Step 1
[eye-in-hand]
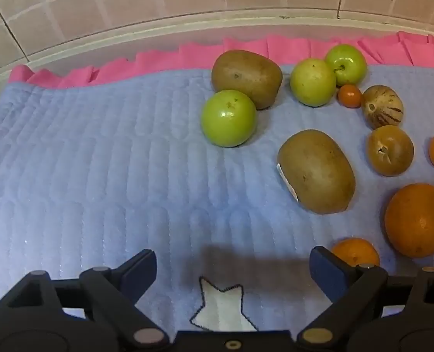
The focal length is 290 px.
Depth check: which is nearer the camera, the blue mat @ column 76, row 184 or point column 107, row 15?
The blue mat @ column 76, row 184.
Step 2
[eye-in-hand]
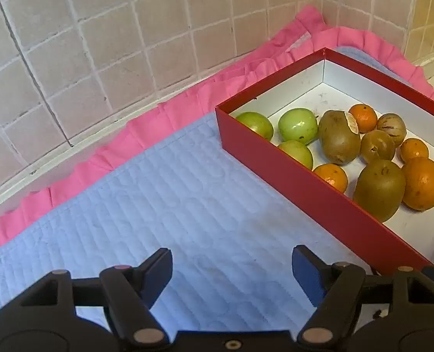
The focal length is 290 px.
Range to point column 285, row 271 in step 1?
0.198m.
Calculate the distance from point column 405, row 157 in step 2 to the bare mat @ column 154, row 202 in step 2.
0.308m.
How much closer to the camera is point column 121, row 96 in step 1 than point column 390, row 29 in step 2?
0.112m.
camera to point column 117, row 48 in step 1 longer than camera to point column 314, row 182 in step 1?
Yes.
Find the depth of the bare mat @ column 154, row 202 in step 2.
0.329m.
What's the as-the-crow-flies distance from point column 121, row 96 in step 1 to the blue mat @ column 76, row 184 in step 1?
0.110m.
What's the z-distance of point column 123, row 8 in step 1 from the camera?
0.301m.
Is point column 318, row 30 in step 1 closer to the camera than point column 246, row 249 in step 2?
No.
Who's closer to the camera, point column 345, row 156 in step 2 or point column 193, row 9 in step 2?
Point column 345, row 156 in step 2.
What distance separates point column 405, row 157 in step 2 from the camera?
0.301m.
